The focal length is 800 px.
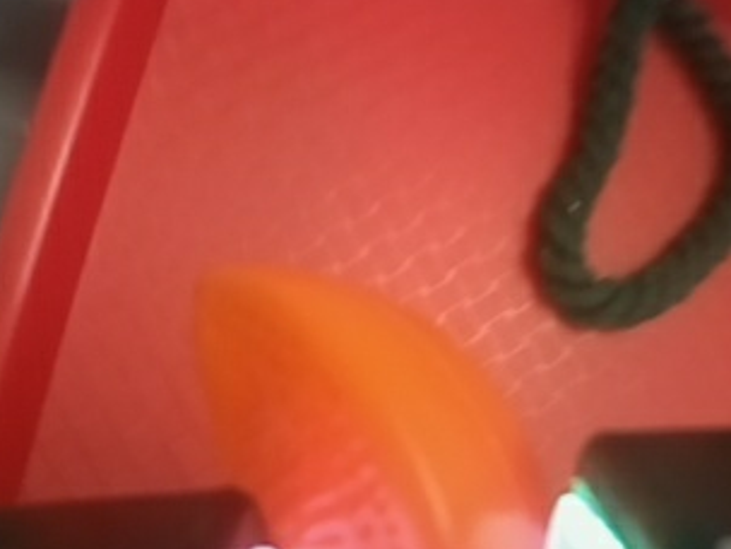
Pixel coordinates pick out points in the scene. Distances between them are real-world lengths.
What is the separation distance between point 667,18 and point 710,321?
0.286ft

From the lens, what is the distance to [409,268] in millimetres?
206

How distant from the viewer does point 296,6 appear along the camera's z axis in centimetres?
20.9

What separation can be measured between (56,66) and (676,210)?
16.6 centimetres

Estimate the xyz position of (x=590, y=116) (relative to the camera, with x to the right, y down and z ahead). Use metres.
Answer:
(0.060, -0.043, 0.211)

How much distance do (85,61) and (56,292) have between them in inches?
2.17

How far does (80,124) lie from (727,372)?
182mm

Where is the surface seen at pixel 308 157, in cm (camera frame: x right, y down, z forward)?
(-1.5, -3.0, 20.5)

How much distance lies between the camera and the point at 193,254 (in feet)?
0.652

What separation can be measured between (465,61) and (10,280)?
0.127m

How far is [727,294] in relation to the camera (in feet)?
0.717

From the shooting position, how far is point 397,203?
0.680ft

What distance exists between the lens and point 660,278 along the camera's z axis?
20.8 cm

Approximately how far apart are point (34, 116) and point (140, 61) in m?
0.029

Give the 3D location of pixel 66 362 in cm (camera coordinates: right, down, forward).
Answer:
(-7.1, 2.1, 19.2)

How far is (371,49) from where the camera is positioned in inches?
8.31

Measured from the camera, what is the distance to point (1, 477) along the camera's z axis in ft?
0.603

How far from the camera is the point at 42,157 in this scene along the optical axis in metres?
0.187
